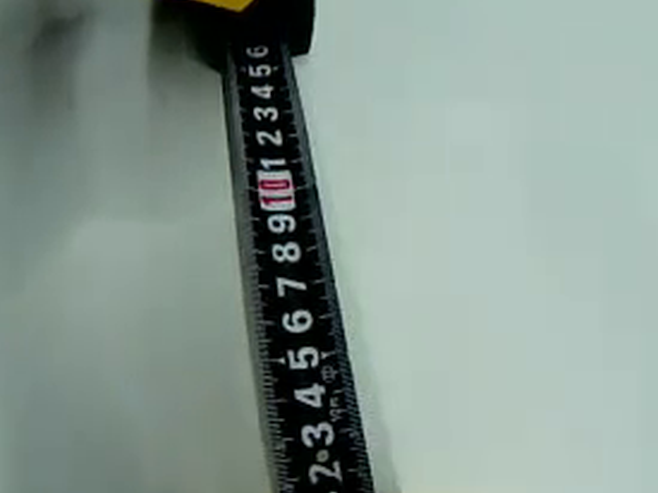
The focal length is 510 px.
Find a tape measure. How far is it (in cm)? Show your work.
Position in the image: (312, 412)
Endpoints: (247, 309), (335, 298)
Apparent span = sqrt((335 - 247)^2 + (309 - 298)^2) = 89 px
Actual span: about 2.3 cm
Depth = focal length * actual span / apparent span = 510 * 2.3 / 89 = 13.2 cm
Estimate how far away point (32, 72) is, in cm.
18.4
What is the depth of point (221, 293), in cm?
14.6
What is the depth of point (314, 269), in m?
0.134
